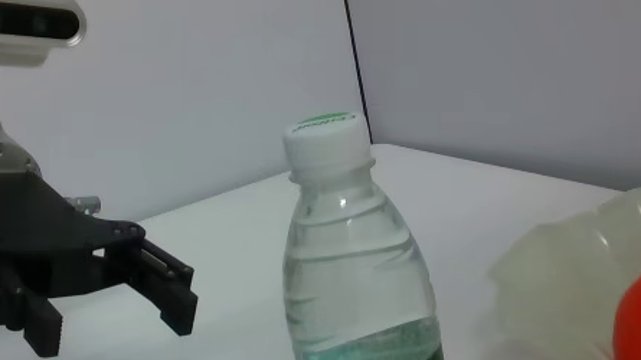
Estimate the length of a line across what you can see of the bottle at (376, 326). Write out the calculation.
Real span: about 5.7 cm
Endpoints: (293, 344), (435, 315)
Apparent span = sqrt((435 - 293)^2 + (344 - 315)^2) = 145 px
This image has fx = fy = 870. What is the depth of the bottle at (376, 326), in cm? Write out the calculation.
Distance from the camera = focal length * real span / apparent span = 870 * 5.7 / 145 = 34.2 cm
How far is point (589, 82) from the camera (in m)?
0.711
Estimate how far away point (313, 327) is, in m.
0.339
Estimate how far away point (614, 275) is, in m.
0.496
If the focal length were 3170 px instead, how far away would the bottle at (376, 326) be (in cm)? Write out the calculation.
Distance from the camera = focal length * real span / apparent span = 3170 * 5.7 / 145 = 124.6 cm
